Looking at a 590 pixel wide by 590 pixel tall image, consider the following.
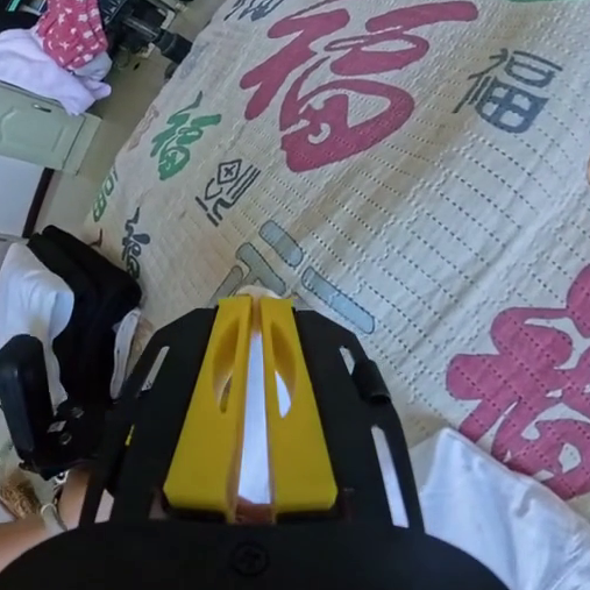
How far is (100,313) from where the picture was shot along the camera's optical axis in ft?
1.019

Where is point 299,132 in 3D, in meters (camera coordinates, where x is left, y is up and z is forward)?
(-0.007, 0.147, 0.279)

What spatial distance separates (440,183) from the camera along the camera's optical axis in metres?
0.184

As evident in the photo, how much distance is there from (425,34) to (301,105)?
0.131 meters

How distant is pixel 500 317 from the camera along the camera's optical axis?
0.531ft

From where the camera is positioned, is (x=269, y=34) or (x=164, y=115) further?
(x=164, y=115)

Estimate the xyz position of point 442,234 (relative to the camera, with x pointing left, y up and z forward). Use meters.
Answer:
(-0.086, 0.035, 0.181)

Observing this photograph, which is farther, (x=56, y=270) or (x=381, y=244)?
(x=56, y=270)

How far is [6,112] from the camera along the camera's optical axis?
1.175 meters

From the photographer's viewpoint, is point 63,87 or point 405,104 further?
point 63,87

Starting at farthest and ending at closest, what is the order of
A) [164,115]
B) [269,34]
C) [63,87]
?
[63,87] → [164,115] → [269,34]

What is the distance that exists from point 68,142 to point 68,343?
77.55 inches

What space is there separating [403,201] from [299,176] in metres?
0.103

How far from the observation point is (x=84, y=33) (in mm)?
469

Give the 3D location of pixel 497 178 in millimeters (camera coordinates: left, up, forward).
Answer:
(-118, 67, 166)

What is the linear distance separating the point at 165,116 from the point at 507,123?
421 millimetres

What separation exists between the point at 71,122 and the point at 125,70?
464 mm

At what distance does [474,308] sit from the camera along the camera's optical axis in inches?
6.64

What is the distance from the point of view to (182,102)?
0.390 meters

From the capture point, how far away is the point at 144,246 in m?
0.371

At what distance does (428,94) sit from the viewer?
0.209 meters

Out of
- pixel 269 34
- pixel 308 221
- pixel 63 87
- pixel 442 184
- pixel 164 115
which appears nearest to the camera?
pixel 442 184

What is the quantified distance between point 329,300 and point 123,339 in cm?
25.4
